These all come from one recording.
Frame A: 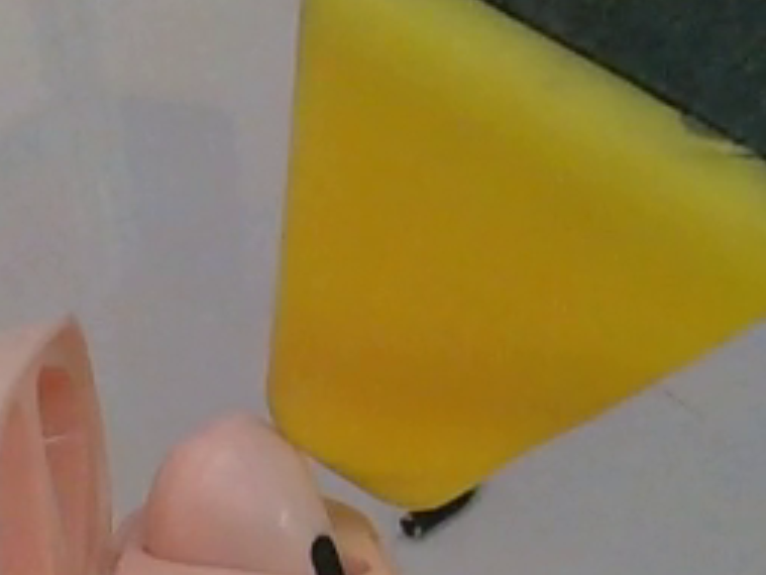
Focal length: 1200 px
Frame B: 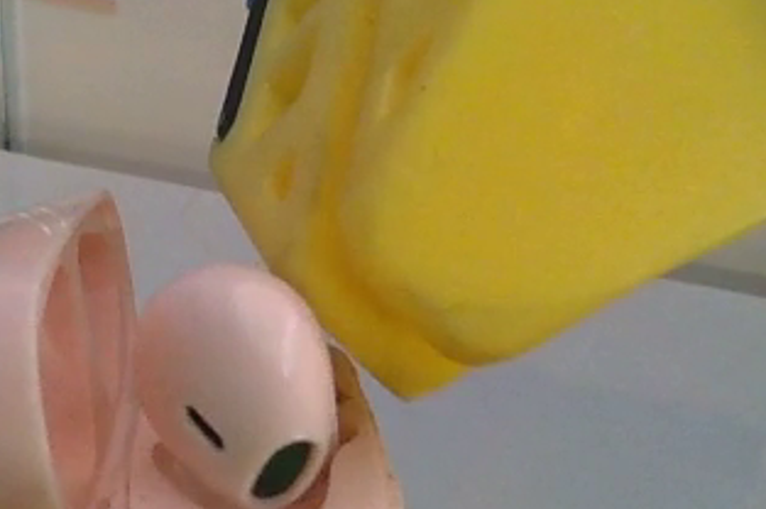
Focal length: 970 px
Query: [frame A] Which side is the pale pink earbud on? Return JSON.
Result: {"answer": "left"}
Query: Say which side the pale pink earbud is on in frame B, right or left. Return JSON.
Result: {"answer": "left"}
